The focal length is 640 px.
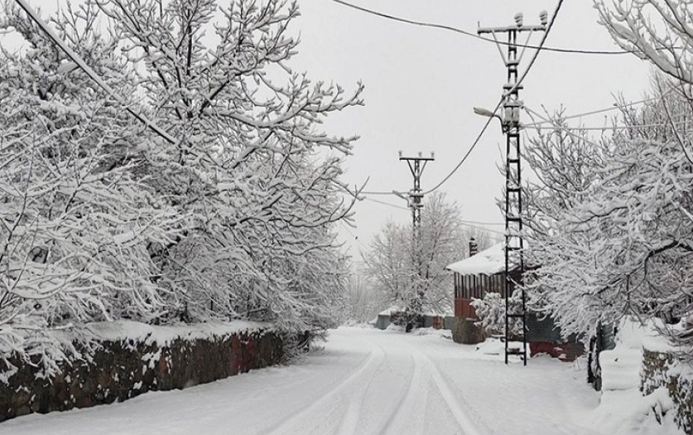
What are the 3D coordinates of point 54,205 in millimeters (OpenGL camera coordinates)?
(-4506, 178, -9927)

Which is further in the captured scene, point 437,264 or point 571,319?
point 437,264

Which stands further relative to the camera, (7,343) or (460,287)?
(460,287)

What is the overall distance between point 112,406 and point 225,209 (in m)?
4.49

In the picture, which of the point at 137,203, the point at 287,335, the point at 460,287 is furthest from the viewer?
the point at 460,287

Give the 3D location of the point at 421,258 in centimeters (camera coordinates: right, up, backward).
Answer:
(588, -323, -5013)

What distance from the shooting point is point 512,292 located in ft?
93.1

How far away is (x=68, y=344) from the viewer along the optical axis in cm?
841

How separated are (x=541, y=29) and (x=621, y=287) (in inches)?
523

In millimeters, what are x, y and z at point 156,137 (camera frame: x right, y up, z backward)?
(-3820, 1618, -12963)

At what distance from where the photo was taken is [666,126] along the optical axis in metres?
12.0

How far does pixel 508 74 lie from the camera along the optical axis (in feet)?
69.4

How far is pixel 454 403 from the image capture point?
459 inches

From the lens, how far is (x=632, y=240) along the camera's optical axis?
8.94 meters

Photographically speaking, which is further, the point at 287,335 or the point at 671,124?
the point at 287,335

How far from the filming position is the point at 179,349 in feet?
40.4

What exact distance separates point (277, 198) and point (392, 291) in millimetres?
41122

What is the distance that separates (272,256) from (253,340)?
392 centimetres

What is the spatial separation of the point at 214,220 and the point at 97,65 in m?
4.68

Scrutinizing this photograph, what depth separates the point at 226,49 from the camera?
13.9m

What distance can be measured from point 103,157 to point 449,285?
149 ft

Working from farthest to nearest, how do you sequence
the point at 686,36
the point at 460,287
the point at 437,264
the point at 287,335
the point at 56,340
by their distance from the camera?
1. the point at 437,264
2. the point at 460,287
3. the point at 287,335
4. the point at 56,340
5. the point at 686,36

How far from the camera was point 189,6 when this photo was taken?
14164mm
